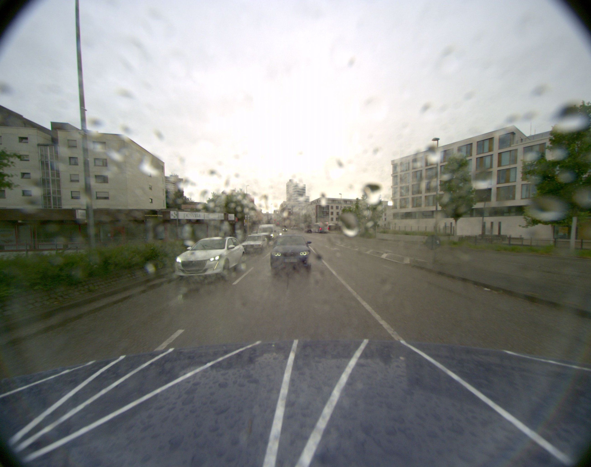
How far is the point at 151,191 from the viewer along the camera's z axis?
1699 inches

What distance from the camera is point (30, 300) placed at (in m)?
4.55

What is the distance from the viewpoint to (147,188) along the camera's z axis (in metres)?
41.6

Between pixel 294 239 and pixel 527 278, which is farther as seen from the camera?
pixel 294 239

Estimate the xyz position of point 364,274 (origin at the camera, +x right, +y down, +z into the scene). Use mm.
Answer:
(2542, 1444, 7753)

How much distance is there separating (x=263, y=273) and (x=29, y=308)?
5.96 metres

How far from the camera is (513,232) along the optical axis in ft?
130

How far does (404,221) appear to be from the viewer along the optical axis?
56.0 meters

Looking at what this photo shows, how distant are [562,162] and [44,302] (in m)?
21.4

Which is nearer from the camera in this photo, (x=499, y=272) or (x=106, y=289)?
(x=106, y=289)

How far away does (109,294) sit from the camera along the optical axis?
19.5ft

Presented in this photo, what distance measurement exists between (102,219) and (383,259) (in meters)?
25.7

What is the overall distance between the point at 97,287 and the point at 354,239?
2871 centimetres

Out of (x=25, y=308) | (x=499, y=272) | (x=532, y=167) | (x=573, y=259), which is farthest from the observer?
(x=532, y=167)

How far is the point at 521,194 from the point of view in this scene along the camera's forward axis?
1481 inches

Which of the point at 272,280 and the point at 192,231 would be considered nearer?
the point at 272,280

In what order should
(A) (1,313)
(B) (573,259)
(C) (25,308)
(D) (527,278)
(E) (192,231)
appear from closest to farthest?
(A) (1,313)
(C) (25,308)
(D) (527,278)
(B) (573,259)
(E) (192,231)

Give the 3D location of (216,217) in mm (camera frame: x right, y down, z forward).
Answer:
(-10190, -2357, 26203)

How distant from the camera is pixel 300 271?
8707 mm

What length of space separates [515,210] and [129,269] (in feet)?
190

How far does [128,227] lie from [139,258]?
19091 mm

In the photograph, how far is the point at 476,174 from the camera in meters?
42.8

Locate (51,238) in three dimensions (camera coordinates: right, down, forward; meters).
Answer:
(-24.59, 0.29, 20.80)
